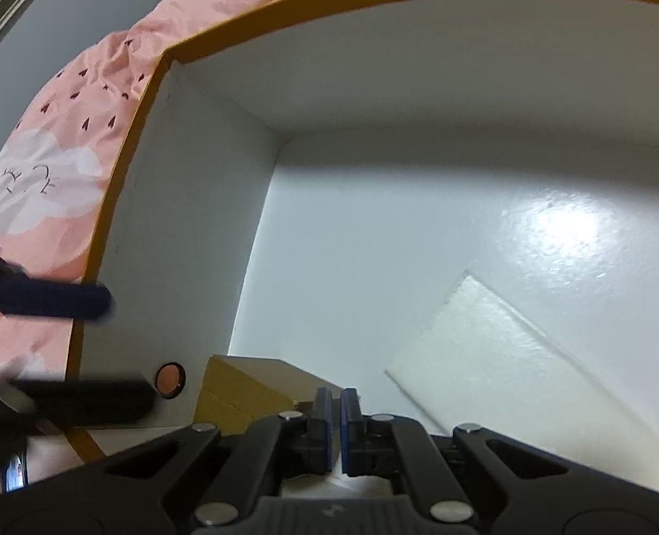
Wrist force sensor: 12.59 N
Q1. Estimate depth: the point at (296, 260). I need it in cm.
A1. The camera is separated from the point at (296, 260) by 24.8 cm.

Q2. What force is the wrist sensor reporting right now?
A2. 12.59 N

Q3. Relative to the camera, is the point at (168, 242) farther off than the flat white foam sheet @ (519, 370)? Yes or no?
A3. yes

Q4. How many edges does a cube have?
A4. A cube has twelve edges.

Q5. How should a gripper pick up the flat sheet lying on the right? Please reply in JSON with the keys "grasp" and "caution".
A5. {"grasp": "pinch a corner or edge and lift slowly", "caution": "avoid pressing hard or creasing it"}

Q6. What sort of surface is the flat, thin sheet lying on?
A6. The smooth white bottom of a container

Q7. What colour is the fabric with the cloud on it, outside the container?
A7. Pink

